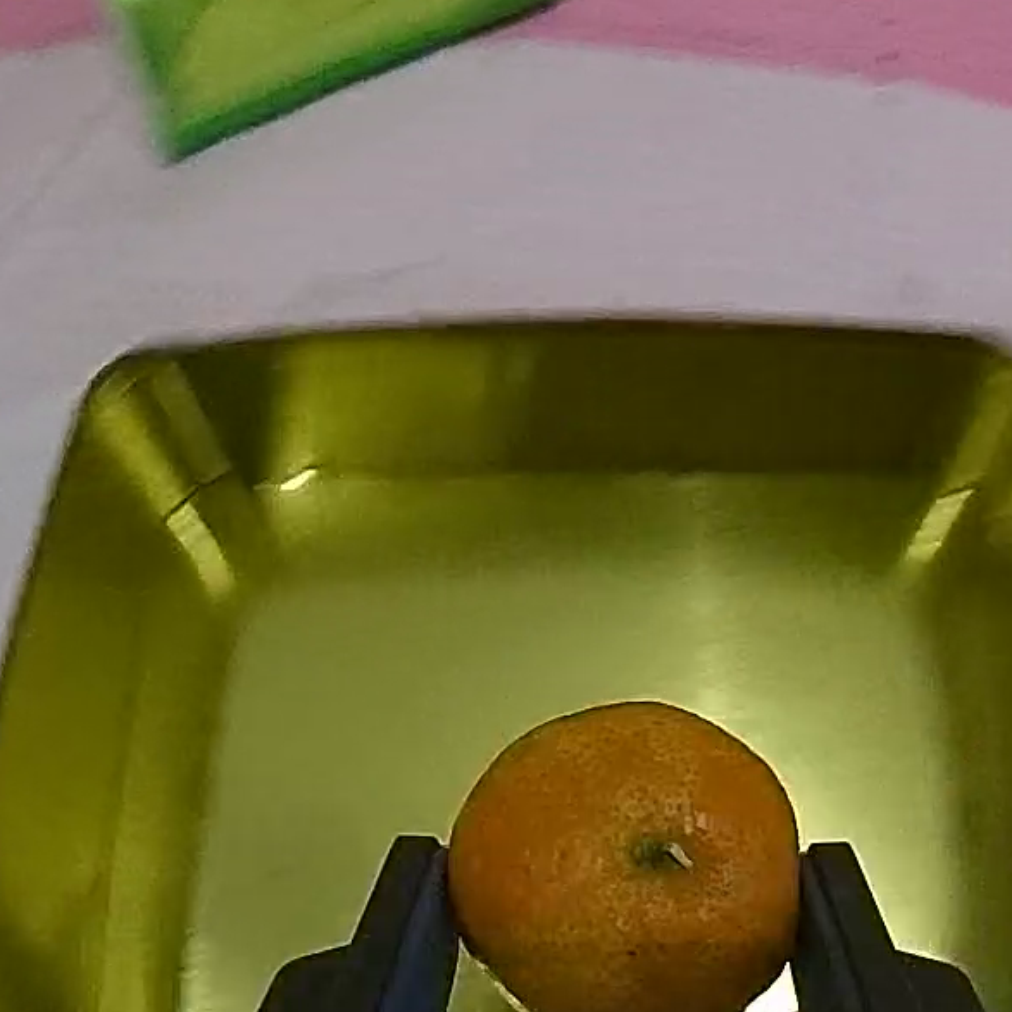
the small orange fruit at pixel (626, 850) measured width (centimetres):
3.8
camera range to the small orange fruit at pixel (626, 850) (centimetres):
10.6
